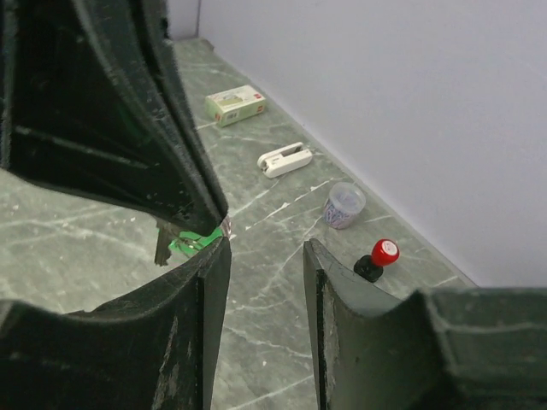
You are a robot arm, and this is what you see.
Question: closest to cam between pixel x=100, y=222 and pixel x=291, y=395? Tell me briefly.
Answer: Going with pixel x=291, y=395.

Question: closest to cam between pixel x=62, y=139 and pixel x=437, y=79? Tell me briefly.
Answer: Going with pixel x=62, y=139.

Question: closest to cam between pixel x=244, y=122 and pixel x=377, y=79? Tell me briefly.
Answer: Going with pixel x=377, y=79.

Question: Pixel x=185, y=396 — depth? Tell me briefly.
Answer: Roughly 79 mm.

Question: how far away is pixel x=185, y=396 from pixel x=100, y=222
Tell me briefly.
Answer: approx 437 mm

